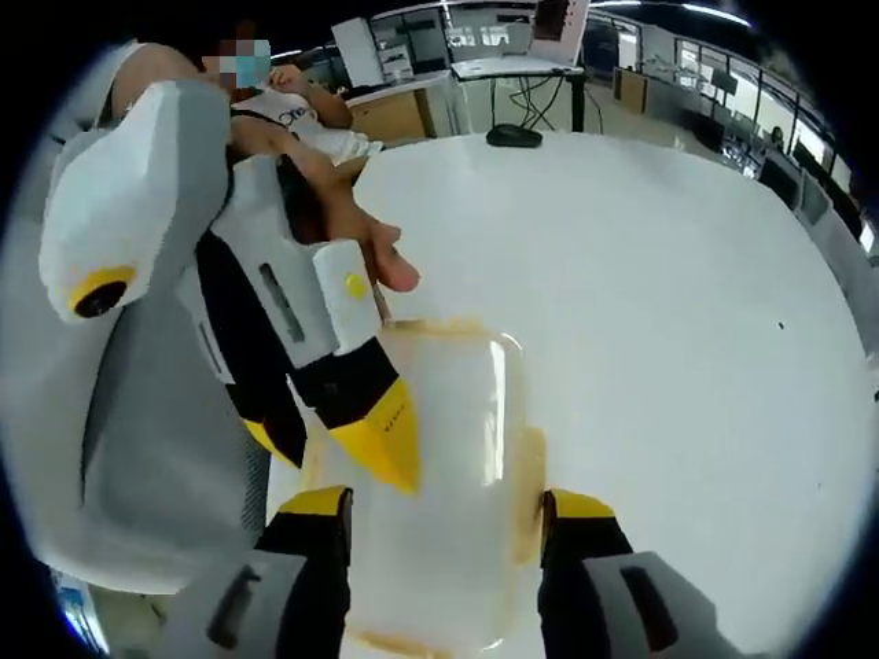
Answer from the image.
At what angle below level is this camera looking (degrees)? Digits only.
56
